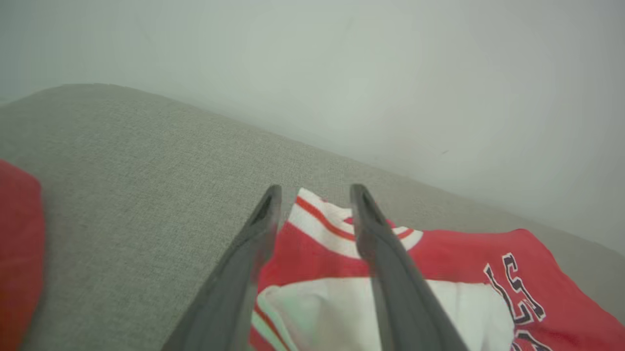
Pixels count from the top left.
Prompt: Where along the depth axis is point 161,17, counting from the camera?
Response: Around 37.3 centimeters

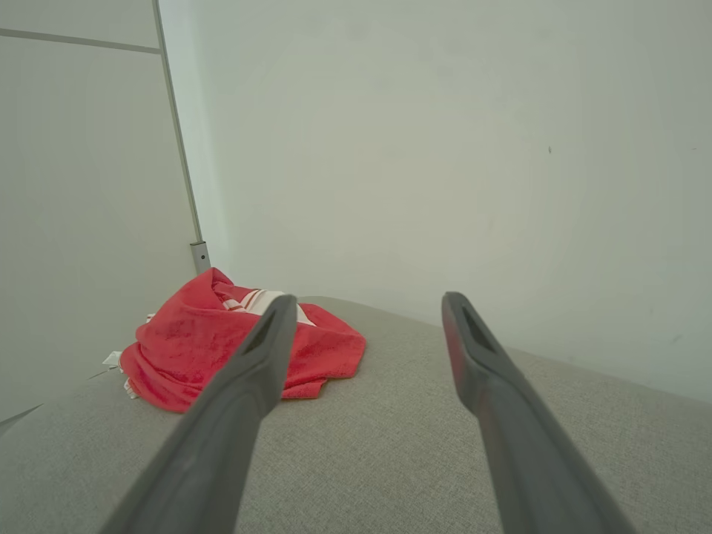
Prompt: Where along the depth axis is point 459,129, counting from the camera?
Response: Around 60.5 centimeters

